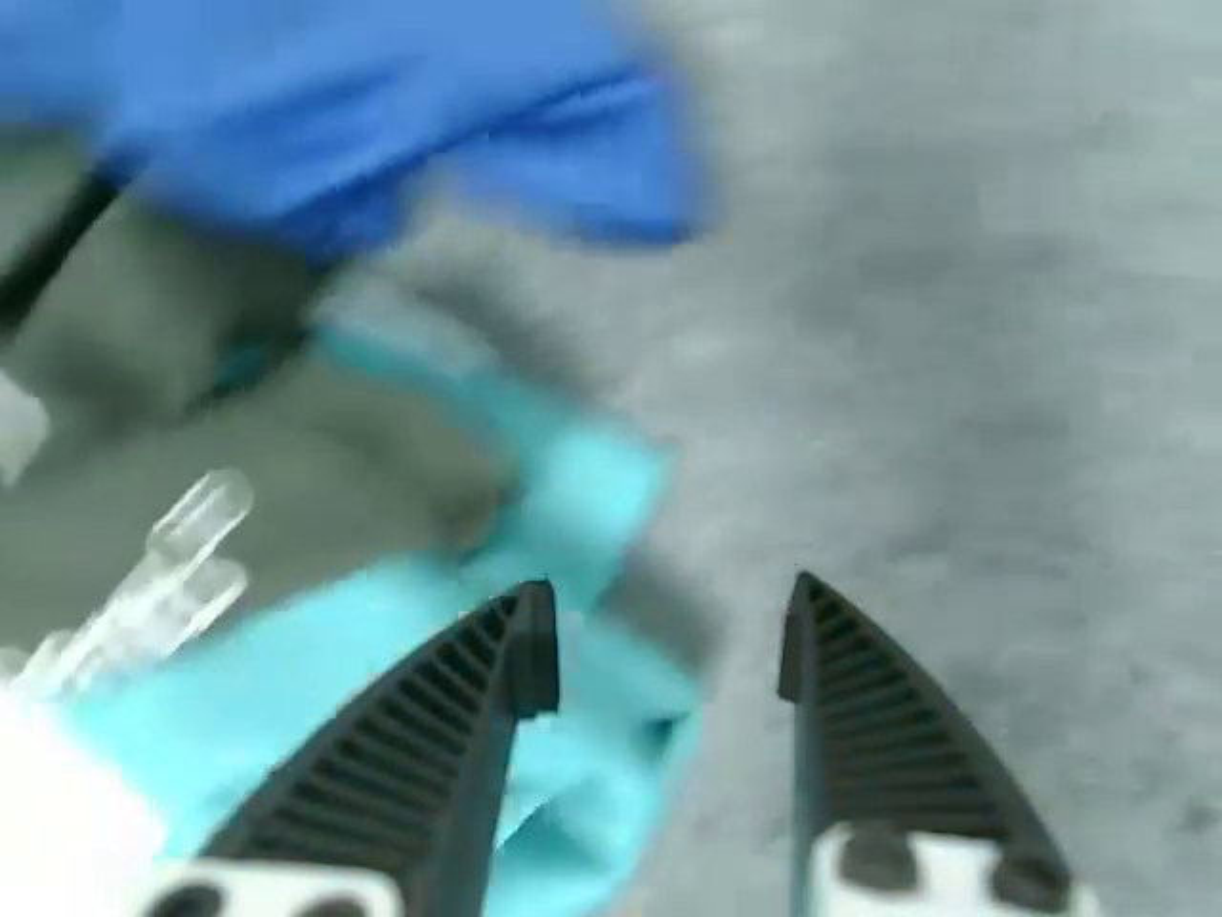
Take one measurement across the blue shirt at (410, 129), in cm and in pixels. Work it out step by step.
Actual span: about 14.9 cm
Edge pixels: (88, 129), (684, 129)
Span in pixels = 684 - 88 = 596 px
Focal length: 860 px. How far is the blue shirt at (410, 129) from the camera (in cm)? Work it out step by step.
Depth = focal length * actual span / span in pixels = 860 * 14.9 / 596 = 21.5 cm
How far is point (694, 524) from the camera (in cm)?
25.8
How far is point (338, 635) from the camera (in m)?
0.186
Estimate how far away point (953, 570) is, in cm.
25.7
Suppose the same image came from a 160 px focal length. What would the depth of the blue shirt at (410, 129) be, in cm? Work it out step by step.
Depth = focal length * actual span / span in pixels = 160 * 14.9 / 596 = 4.0 cm
